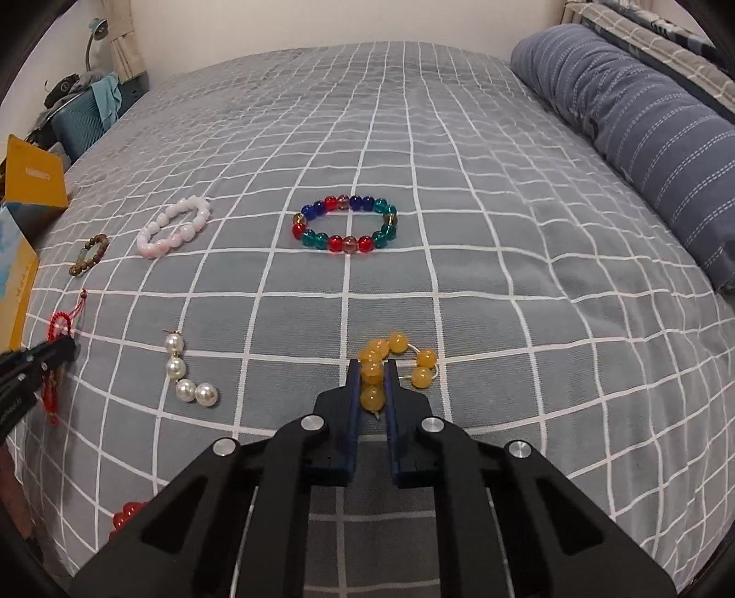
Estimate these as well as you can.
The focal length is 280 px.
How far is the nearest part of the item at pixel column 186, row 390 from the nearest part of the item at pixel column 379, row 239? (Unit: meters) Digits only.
0.09
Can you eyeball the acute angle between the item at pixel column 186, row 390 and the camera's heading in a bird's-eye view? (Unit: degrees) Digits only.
48
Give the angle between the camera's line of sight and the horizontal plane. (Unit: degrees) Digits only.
56
